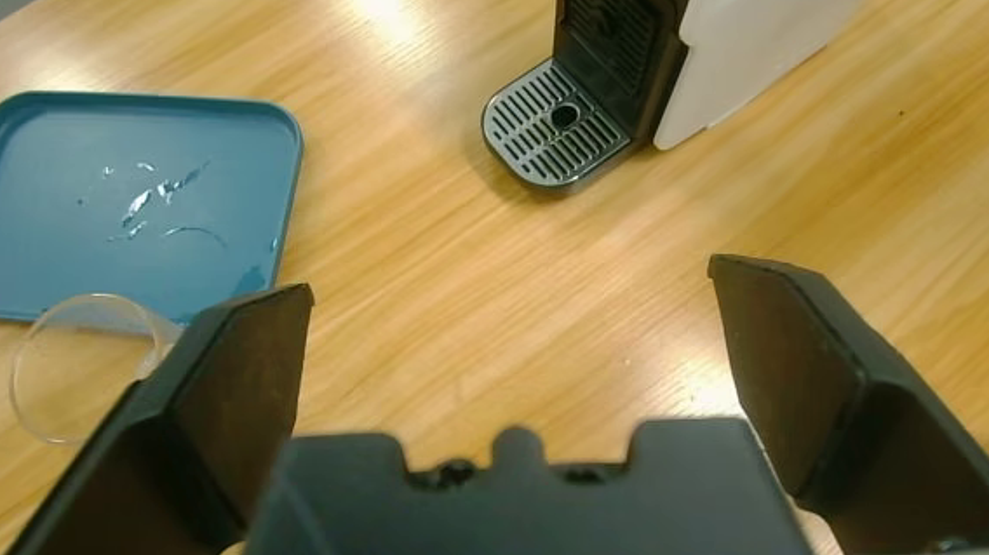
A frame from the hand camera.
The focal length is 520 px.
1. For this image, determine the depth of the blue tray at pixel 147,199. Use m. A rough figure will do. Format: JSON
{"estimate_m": 0.35}
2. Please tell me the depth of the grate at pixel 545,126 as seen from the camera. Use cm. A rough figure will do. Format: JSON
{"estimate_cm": 34}
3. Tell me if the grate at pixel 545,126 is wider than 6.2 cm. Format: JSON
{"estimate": true}
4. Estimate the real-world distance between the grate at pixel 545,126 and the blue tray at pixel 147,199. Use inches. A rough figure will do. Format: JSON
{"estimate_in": 11}
